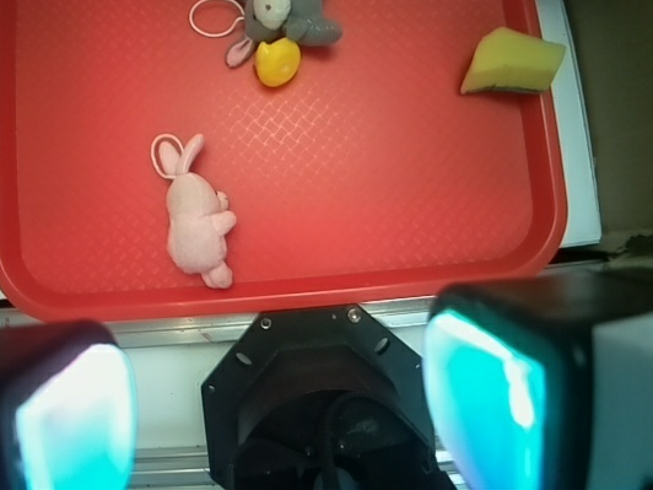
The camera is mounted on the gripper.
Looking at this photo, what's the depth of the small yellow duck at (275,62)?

Approx. 281 mm

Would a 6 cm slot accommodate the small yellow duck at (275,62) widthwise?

Yep

